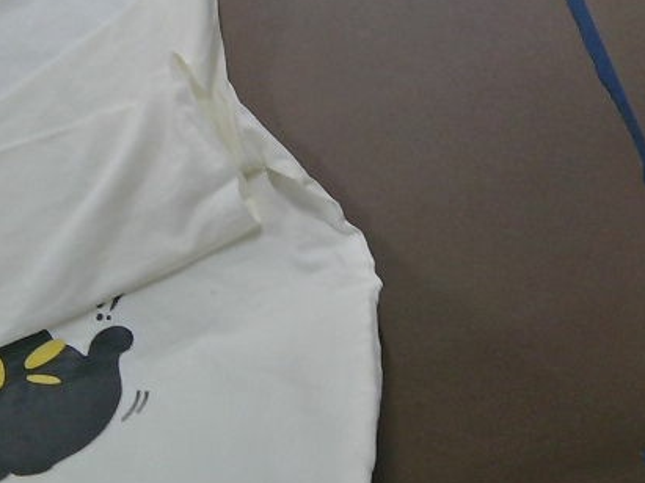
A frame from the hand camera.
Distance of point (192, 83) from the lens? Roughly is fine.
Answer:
467 mm
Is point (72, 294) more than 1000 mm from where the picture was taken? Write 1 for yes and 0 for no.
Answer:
0
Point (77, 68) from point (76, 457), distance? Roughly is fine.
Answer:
251 mm
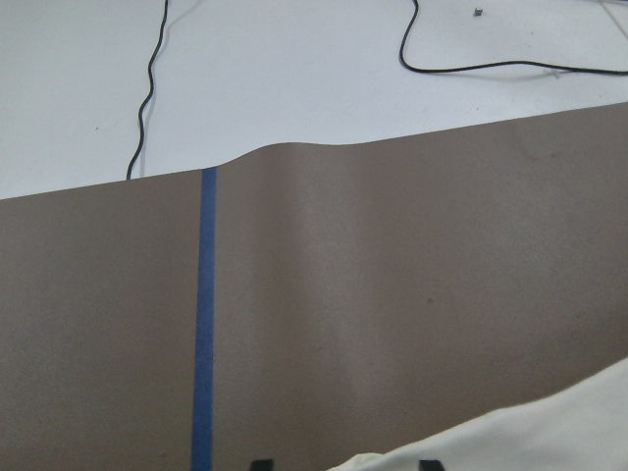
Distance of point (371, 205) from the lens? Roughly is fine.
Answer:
278 mm
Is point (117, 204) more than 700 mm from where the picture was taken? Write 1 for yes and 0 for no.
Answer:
0
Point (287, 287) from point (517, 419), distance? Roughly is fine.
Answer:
129 mm
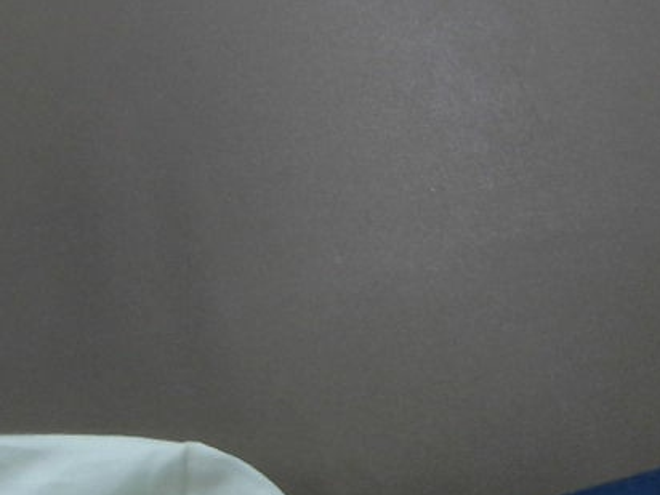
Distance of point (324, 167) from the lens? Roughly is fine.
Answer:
247 mm
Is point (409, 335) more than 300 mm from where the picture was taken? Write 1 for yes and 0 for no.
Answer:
0
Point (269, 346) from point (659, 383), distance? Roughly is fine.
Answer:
115 mm
